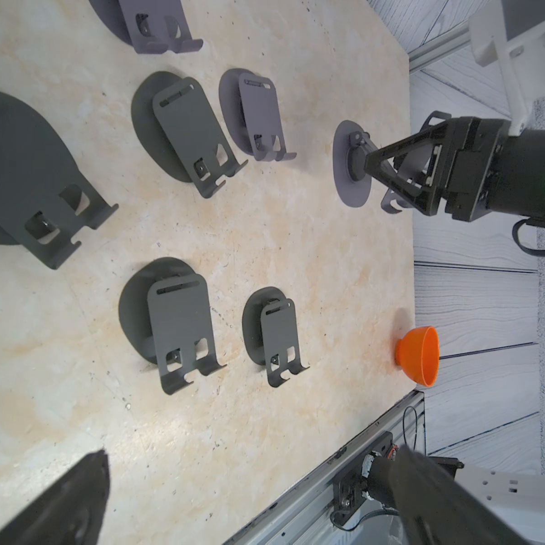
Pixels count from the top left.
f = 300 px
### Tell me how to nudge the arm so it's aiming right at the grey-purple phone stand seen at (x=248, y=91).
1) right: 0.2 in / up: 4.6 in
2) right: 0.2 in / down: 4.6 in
1

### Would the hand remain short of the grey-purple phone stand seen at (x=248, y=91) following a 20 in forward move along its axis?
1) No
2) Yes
1

